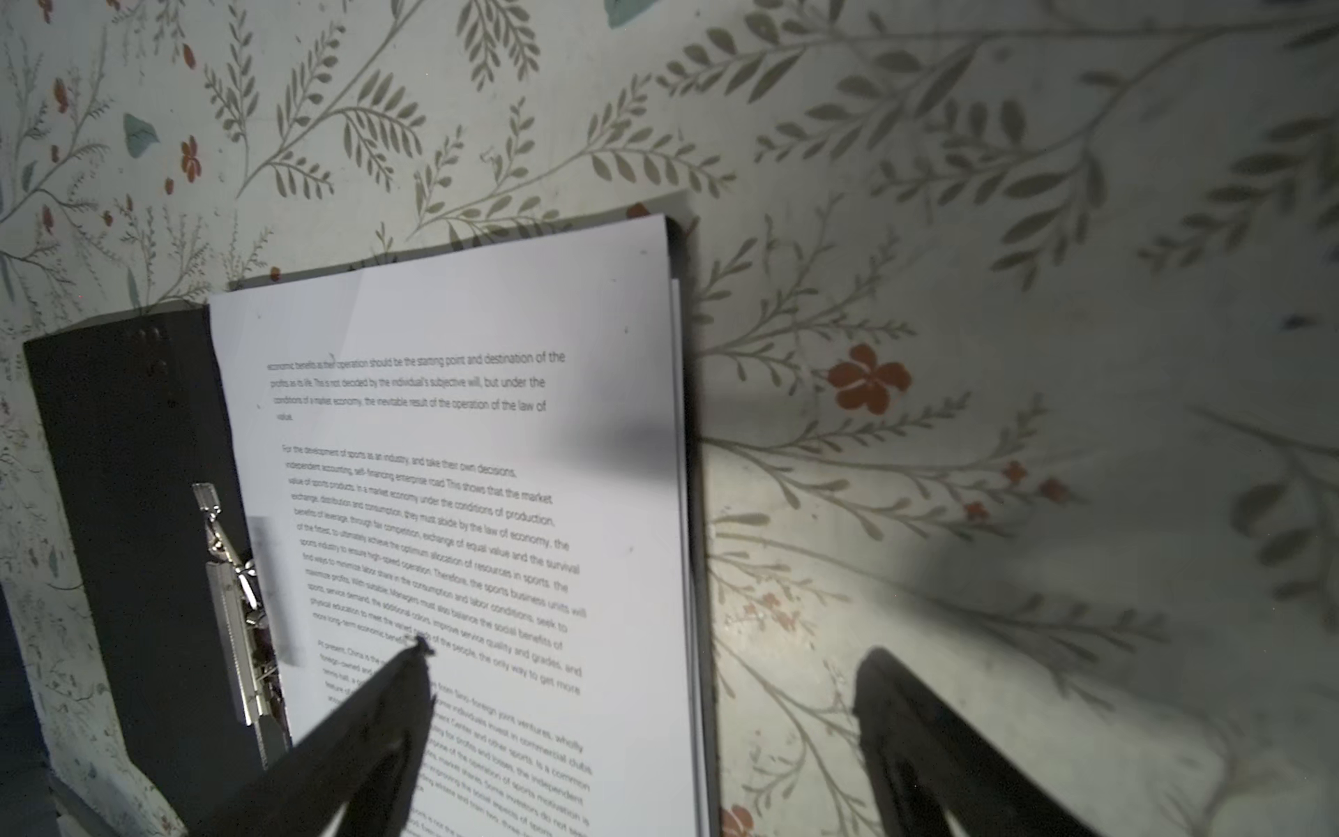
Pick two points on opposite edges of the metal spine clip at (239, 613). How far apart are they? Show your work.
Real span ≈ 9.8 cm
Edges: (212, 484), (261, 715)
Span in pixels = √((261 − 212)² + (715 − 484)²) = 236 px
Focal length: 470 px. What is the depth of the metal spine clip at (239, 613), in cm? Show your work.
Distance = focal length × real span / span in pixels = 470 × 9.8 / 236 = 19.5 cm
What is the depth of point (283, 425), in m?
0.196
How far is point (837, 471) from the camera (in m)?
0.107
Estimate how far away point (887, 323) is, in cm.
9.8
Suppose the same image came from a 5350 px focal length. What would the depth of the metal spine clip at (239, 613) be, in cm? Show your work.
Distance = focal length × real span / span in pixels = 5350 × 9.8 / 236 = 222.2 cm
